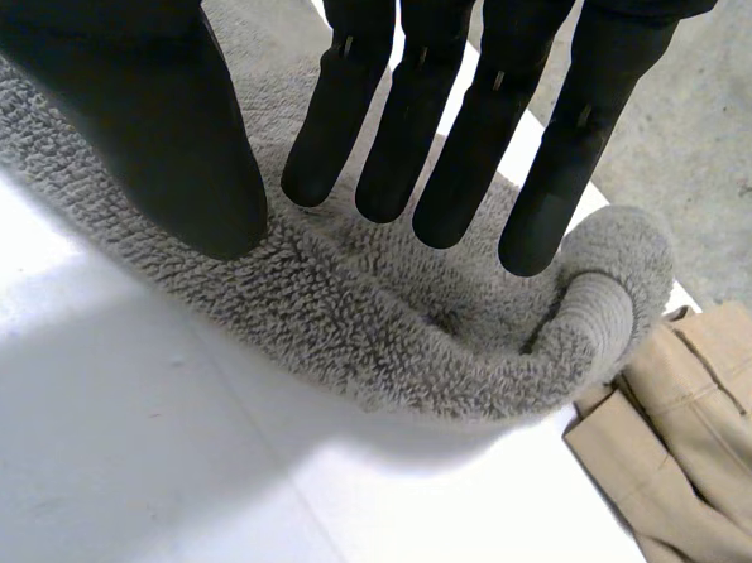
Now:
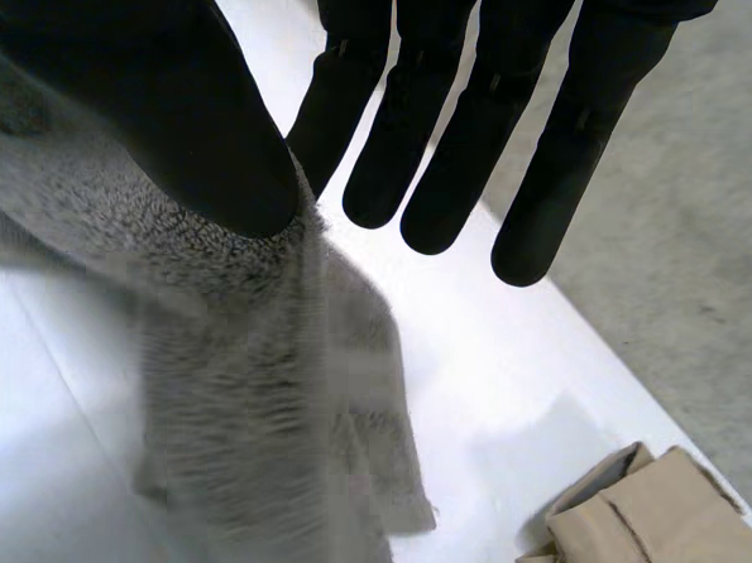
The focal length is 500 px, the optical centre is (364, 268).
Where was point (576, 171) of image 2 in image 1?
on the gripper
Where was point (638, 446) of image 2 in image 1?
[686, 307]
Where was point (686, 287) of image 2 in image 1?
[730, 166]
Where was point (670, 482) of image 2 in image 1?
[730, 329]
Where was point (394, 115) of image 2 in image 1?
moved
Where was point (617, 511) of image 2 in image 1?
[684, 339]
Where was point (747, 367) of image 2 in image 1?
out of view
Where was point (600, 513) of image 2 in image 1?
[669, 336]
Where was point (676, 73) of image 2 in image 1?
out of view
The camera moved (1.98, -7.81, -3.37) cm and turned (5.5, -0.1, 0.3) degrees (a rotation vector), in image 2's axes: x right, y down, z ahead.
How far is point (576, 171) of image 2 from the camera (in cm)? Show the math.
Match in image 1: it moves with the camera, so can't triangulate
Depth by eye ≈ 12.0 cm
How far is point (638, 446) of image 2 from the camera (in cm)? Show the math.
Match in image 1: (686, 307)
Lens distortion: small
Without the rotation = (686, 307) rotated by (-5.5, 0.1, -0.3) degrees = (691, 354)
Disparity in y = 354 - 446 = -92 px
Pixels from centre = 354 - 268 = 86 px
Depth = (focal length × move down - pixels from centre × move ahead) / disparity = (500 × (-7.81) - 86 × (-3.37)) / (-92) = (-3905 - (-289.82)) / (-92) = -3615.18 / (-92) = 39.3 cm
